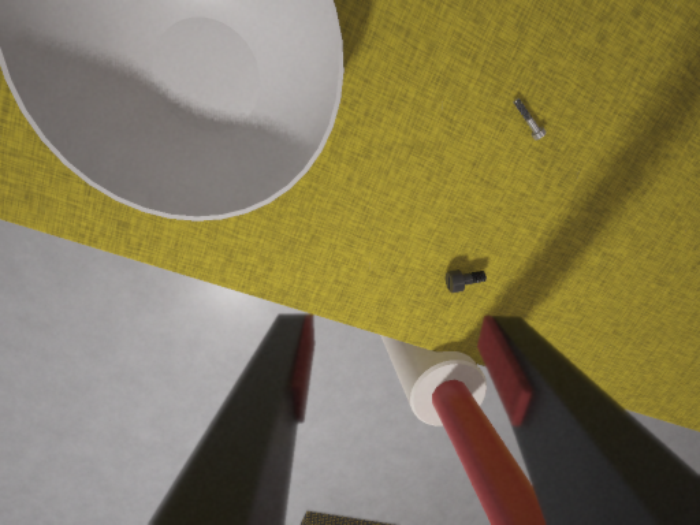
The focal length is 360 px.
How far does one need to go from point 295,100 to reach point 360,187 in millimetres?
92

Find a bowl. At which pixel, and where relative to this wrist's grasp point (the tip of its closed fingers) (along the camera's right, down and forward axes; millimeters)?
[178,95], offset (-144, -145, 203)

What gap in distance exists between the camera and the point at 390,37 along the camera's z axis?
0.292 m

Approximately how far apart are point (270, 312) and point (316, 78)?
34.04 inches

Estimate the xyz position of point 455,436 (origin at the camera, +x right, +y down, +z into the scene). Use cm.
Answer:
(9.9, 16.3, 33.8)

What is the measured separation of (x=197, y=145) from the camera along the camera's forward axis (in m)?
0.292

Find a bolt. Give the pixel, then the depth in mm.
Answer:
(460,279), 352 mm

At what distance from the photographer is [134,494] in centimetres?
120.0

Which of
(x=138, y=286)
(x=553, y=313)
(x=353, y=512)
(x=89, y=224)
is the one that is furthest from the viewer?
(x=353, y=512)

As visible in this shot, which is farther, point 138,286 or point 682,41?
point 138,286

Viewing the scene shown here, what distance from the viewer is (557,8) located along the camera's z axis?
303 mm

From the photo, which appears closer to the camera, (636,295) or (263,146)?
(263,146)

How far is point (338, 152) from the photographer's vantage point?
31.6 centimetres

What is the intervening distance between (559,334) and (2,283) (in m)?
1.237

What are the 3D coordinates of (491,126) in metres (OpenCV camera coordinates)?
(0.129, -0.124, 0.328)

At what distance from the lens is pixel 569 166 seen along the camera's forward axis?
351 millimetres

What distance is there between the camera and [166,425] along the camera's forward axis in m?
1.129

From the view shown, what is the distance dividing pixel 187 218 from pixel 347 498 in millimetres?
1435

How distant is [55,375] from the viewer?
1.021m
